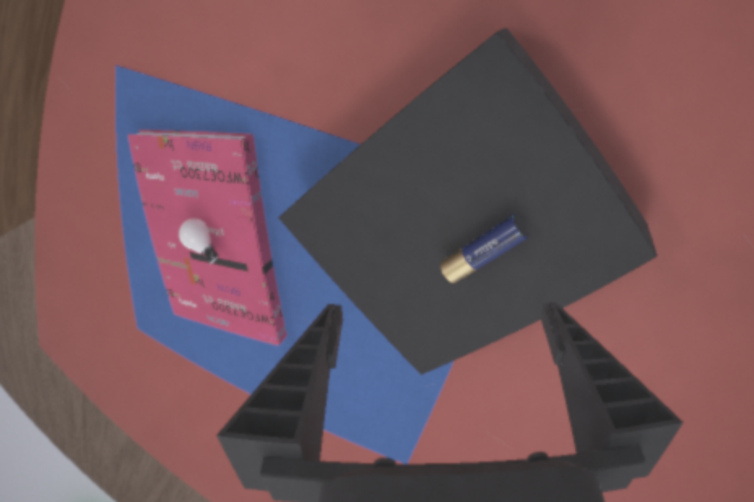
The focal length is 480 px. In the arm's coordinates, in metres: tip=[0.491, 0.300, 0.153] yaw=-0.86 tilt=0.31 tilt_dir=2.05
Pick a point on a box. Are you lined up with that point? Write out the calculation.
Box: at (459, 194)
Spot straight below the gripper: (488, 200)
Offset right in the picture ≈ -0.015 m
Offset up in the picture ≈ 0.001 m
Picture right, in the arm's axes = (cos(yaw), sin(yaw)) = (cos(-0.86), sin(-0.86)) = (0.652, -0.758)
Picture up, in the arm's axes = (-sin(yaw), cos(yaw)) = (0.758, 0.652)
Move = offset right × picture right + offset up × picture up = -0.015 × (0.652, -0.758) + 0.001 × (0.758, 0.652) = (-0.009, 0.012) m
Target = tip + move = (0.491, 0.300) + (-0.009, 0.012) = (0.482, 0.312) m
Distance to move = √((-0.009)² + 0.012²) = 0.015 m
Lined up (within 0.02 m)? 0.015 < 0.02, so yes
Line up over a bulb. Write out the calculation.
Bulb: at (197, 239)
Spot straight below the gripper: (488, 200)
Offset right in the picture ≈ -0.214 m
Offset up in the picture ≈ -0.065 m
Picture right, in the arm's axes = (cos(yaw), sin(yaw)) = (cos(-0.86), sin(-0.86)) = (0.652, -0.758)
Picture up, in the arm's axes = (-sin(yaw), cos(yaw)) = (0.758, 0.652)
Move = offset right × picture right + offset up × picture up = -0.214 × (0.652, -0.758) + (-0.065) × (0.758, 0.652) = (-0.189, 0.120) m
Target = tip + move = (0.491, 0.300) + (-0.189, 0.120) = (0.302, 0.420) m
Distance to move = √((-0.189)² + 0.120²) = 0.224 m
Lined up before the move (within 0.02 m)? 0.224 ≥ 0.02, so no
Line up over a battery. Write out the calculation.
Battery: at (485, 249)
Spot straight below the gripper: (488, 200)
Offset right in the picture ≈ 0.002 m
Offset up in the picture ≈ -0.022 m
Picture right, in the arm's axes = (cos(yaw), sin(yaw)) = (cos(-0.86), sin(-0.86)) = (0.652, -0.758)
Picture up, in the arm's axes = (-sin(yaw), cos(yaw)) = (0.758, 0.652)
Move = offset right × picture right + offset up × picture up = 0.002 × (0.652, -0.758) + (-0.022) × (0.758, 0.652) = (-0.015, -0.016) m
Target = tip + move = (0.491, 0.300) + (-0.015, -0.016) = (0.476, 0.284) m
Distance to move = √((-0.015)² + (-0.016)²) = 0.022 m
Lined up before the move (within 0.02 m)? 0.022 ≥ 0.02, so no
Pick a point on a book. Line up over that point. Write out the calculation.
Book: at (231, 220)
Spot straight below the gripper: (488, 200)
Offset right in the picture ≈ -0.192 m
Offset up in the picture ≈ -0.053 m
Picture right, in the arm's axes = (cos(yaw), sin(yaw)) = (cos(-0.86), sin(-0.86)) = (0.652, -0.758)
Picture up, in the arm's axes = (-sin(yaw), cos(yaw)) = (0.758, 0.652)
Move = offset right × picture right + offset up × picture up = -0.192 × (0.652, -0.758) + (-0.053) × (0.758, 0.652) = (-0.165, 0.111) m
Target = tip + move = (0.491, 0.300) + (-0.165, 0.111) = (0.326, 0.411) m
Distance to move = √((-0.165)² + 0.111²) = 0.199 m
Lined up before the move (within 0.02 m)? 0.199 ≥ 0.02, so no
